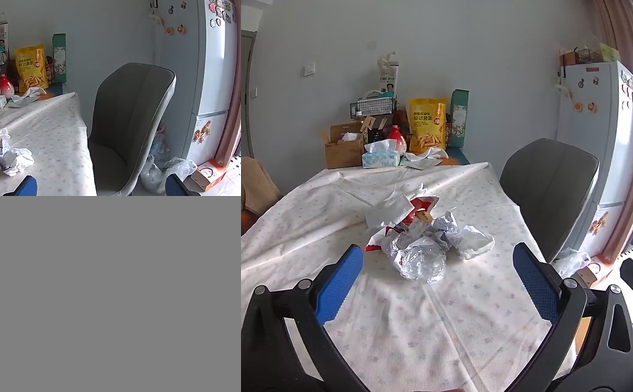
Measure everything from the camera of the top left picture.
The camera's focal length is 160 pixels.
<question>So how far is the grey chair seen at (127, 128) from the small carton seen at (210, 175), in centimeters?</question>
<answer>88.1 cm</answer>
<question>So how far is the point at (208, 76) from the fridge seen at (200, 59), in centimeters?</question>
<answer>11.2 cm</answer>
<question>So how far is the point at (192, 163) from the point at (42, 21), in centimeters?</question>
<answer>143.3 cm</answer>
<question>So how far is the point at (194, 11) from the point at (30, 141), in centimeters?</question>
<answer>109.2 cm</answer>
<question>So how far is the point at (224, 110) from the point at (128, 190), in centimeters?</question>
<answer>99.5 cm</answer>
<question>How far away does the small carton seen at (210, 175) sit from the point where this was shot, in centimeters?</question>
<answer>104.6 cm</answer>
